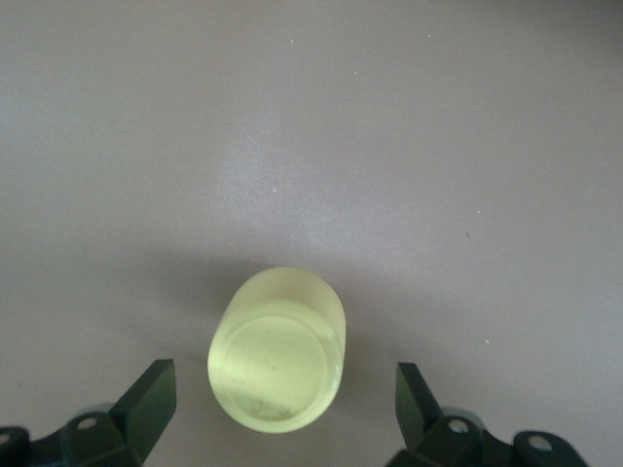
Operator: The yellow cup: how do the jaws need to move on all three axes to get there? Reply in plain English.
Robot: I'd say 5 millimeters to the left, 11 millimeters up and 10 millimeters back.
